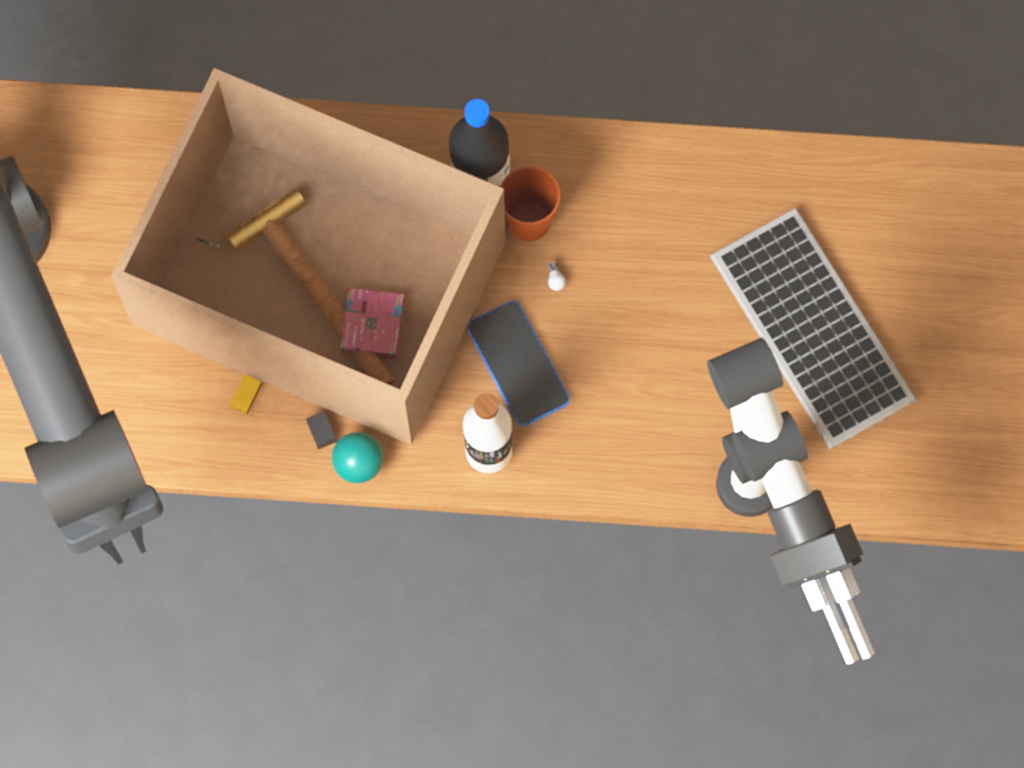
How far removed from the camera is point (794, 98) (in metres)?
5.147

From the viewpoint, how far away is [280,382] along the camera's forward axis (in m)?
4.211

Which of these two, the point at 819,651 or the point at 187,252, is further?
the point at 819,651

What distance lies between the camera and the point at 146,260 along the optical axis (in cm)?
415.0

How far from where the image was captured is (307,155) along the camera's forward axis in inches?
168.12

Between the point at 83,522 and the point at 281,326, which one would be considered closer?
the point at 83,522

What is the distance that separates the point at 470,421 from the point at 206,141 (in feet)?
1.679

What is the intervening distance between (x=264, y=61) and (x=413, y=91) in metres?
0.241

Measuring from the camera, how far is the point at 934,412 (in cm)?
423.2

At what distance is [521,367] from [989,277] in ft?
2.049

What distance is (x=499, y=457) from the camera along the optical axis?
13.618 feet

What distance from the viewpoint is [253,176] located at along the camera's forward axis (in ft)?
14.173

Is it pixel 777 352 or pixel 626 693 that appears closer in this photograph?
pixel 777 352

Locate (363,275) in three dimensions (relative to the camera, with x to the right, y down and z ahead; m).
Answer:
(-0.194, -0.142, 4.283)

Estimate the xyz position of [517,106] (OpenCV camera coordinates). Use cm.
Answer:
(0.9, -43.7, 514.8)

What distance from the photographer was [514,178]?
4224 millimetres

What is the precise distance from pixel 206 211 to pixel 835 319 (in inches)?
32.95
